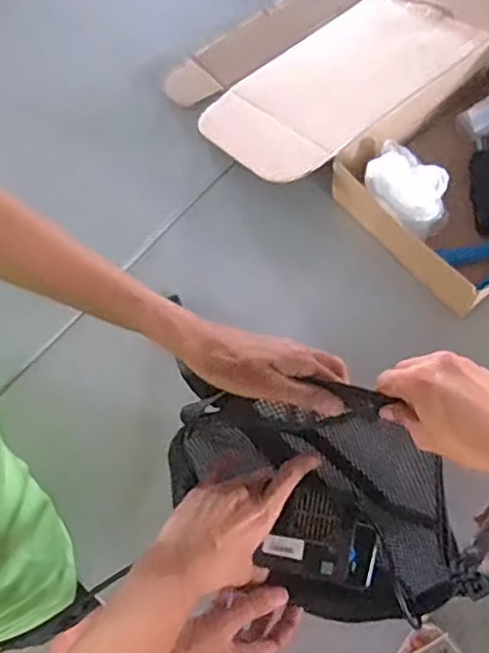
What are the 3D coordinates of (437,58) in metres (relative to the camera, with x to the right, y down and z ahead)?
(0.230, -0.319, 0.760)

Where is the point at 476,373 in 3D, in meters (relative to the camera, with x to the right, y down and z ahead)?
(0.161, 0.033, 0.438)

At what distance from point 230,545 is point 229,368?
0.442 feet

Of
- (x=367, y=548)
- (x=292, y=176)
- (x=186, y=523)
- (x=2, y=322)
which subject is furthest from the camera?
(x=2, y=322)

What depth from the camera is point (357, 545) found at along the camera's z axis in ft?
1.807

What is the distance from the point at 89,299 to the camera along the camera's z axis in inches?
19.13

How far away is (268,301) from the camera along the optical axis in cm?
71.6

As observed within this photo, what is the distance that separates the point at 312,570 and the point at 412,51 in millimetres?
611

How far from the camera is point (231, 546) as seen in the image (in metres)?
0.495

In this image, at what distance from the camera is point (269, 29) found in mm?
866

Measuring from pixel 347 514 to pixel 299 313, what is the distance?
0.802 feet

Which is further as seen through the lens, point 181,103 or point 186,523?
point 181,103

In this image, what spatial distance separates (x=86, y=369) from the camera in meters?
0.700

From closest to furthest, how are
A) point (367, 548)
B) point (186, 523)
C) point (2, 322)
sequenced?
point (186, 523) < point (367, 548) < point (2, 322)

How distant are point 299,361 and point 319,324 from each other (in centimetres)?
21.2

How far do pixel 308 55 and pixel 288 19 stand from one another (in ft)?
0.238

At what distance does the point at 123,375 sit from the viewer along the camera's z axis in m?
0.693

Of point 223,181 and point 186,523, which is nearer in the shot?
point 186,523

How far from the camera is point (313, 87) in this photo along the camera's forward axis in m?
0.804

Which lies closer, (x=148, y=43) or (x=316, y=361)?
(x=316, y=361)

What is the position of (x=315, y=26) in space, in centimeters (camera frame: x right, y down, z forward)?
(9.6, -39.6, 86.4)

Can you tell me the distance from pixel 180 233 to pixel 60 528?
1.112 ft

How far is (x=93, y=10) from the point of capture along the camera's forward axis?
91.3 cm
